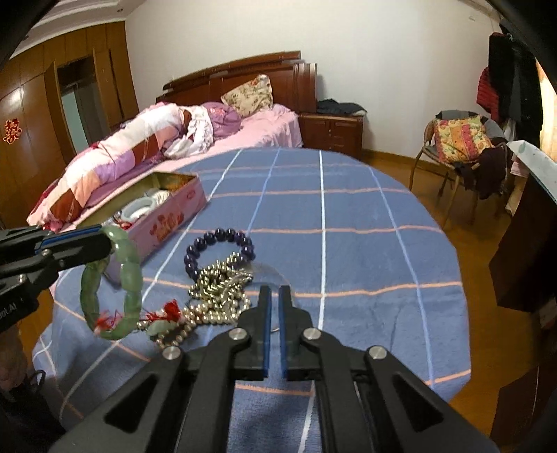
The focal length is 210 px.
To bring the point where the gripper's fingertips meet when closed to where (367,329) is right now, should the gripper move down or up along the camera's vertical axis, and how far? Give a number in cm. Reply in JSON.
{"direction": "down", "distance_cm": 3.5}

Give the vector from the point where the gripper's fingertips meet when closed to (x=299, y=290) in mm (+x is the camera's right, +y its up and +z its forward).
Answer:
(25, -11, 61)

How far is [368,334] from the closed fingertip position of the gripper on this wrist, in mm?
85

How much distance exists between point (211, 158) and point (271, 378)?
45.9cm

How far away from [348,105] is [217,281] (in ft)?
6.294

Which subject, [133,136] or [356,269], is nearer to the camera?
[356,269]

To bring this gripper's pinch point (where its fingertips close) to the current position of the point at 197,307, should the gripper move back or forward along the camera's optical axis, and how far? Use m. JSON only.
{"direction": "forward", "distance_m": 0.052}

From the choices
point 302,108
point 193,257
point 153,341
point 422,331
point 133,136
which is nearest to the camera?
point 422,331

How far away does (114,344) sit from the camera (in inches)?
5.89

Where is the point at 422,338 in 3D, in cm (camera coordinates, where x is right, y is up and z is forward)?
(11.9, -7.9, 12.3)

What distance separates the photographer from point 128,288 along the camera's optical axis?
0.099 m

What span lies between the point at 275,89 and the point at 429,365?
79.92 inches

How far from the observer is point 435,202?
1.222 metres

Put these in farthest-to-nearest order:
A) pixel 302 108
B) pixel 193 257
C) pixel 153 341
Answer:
pixel 302 108 > pixel 193 257 > pixel 153 341

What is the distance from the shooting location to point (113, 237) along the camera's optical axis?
0.355 feet

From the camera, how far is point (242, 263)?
218 millimetres

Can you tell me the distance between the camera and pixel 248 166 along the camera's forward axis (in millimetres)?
405

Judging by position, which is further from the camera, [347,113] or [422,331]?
[347,113]

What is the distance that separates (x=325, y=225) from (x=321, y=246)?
37 millimetres

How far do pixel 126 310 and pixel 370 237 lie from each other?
237 millimetres

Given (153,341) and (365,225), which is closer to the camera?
(153,341)

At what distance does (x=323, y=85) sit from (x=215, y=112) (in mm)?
1128

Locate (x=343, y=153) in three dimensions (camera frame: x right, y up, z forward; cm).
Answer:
(59.4, 70.3, 159.8)

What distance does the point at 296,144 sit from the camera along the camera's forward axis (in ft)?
5.078

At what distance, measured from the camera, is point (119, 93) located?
6.389 ft

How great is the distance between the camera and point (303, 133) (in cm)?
162.7

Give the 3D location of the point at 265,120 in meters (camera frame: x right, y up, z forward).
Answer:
(-0.047, 0.908, 1.471)
